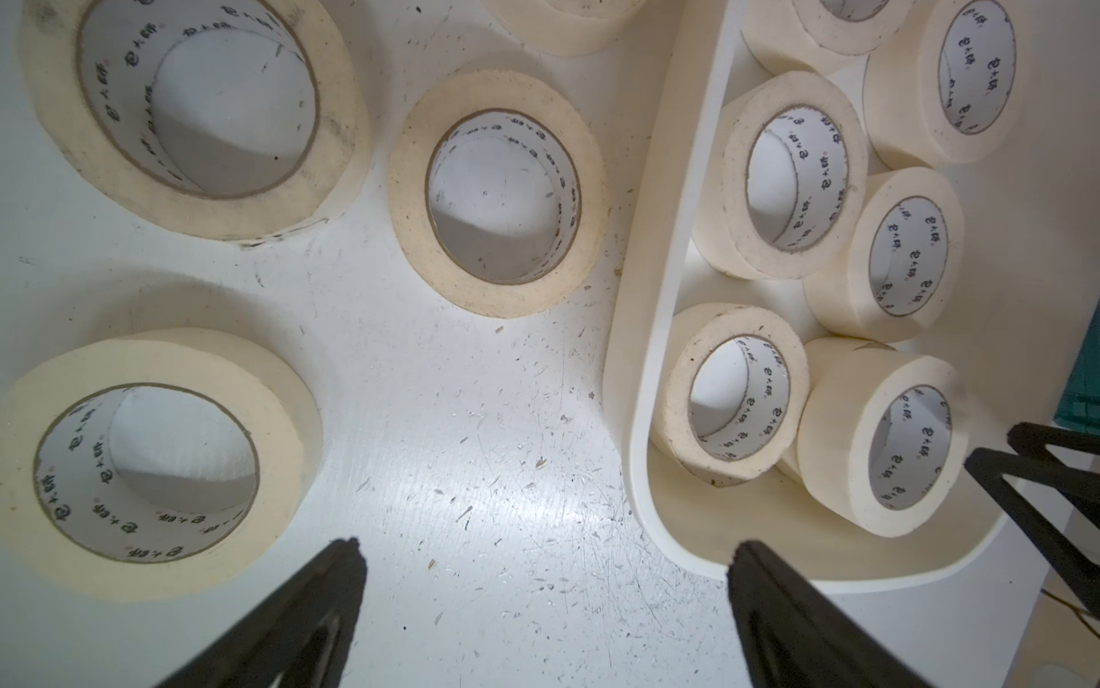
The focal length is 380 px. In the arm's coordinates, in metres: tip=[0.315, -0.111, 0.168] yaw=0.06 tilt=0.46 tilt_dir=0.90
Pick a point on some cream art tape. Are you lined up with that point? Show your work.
Cream art tape: at (200, 106)
Where the gripper would land: (470, 396)
Error right in the image ≈ -0.125 m
Error up in the image ≈ 0.144 m
Image right, in the arm's axes = (cos(yaw), sin(yaw)) = (cos(0.06), sin(0.06)) = (0.998, 0.060)
Image up, in the arm's axes = (-sin(yaw), cos(yaw)) = (-0.060, 0.998)
Move = error right * image right + error up * image up = -0.125 * (0.998, 0.060) + 0.144 * (-0.060, 0.998) = (-0.133, 0.136) m
New position = tip + move = (0.315, -0.111) + (-0.133, 0.136) = (0.182, 0.025) m
Length of the move = sqrt((-0.133)^2 + 0.136^2) = 0.190 m
Lined up (within 0.02 m)? 0.190 >= 0.02, so no
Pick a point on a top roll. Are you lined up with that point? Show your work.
Top roll: at (800, 34)
Where the gripper would land: (470, 396)
Error right in the image ≈ 0.193 m
Error up in the image ≈ 0.203 m
Image right, in the arm's axes = (cos(yaw), sin(yaw)) = (cos(0.06), sin(0.06)) = (0.998, 0.060)
Image up, in the arm's axes = (-sin(yaw), cos(yaw)) = (-0.060, 0.998)
Move = error right * image right + error up * image up = 0.193 * (0.998, 0.060) + 0.203 * (-0.060, 0.998) = (0.180, 0.214) m
New position = tip + move = (0.315, -0.111) + (0.180, 0.214) = (0.495, 0.103) m
Length of the move = sqrt(0.180^2 + 0.214^2) = 0.280 m
Lined up (within 0.02 m)? 0.280 >= 0.02, so no
